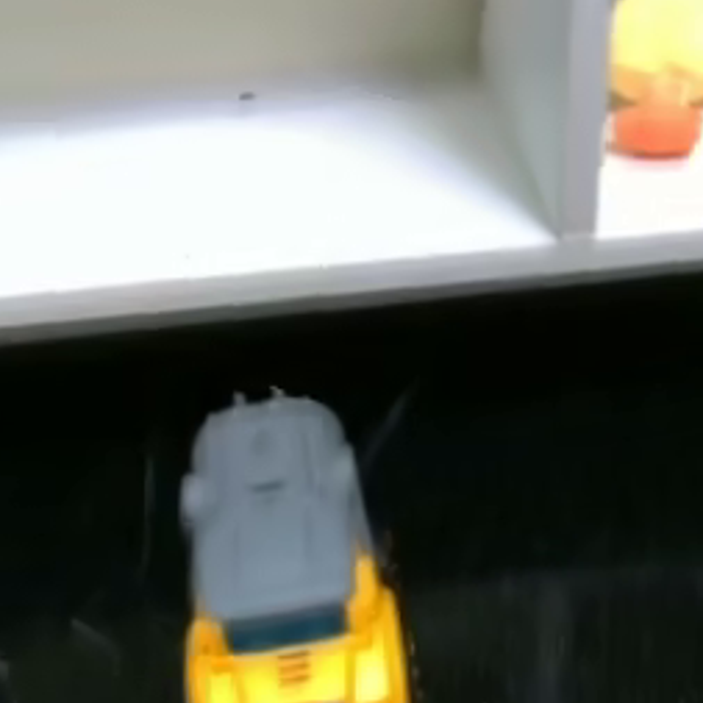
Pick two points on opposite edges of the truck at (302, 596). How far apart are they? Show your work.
True size ~ 5.2 cm
Edges: (192, 610), (388, 586)
Size in the image = sqrt((388 - 192)**2 + (610 - 586)**2) = 197 px
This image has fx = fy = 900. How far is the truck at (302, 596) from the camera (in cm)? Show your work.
Depth = focal length * true size / size in the image = 900 * 5.2 / 197 = 23.8 cm
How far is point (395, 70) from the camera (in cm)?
43.6
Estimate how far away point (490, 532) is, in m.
0.335
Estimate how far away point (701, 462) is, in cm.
35.5
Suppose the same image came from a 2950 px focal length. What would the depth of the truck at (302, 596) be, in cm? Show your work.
Depth = focal length * true size / size in the image = 2950 * 5.2 / 197 = 77.9 cm
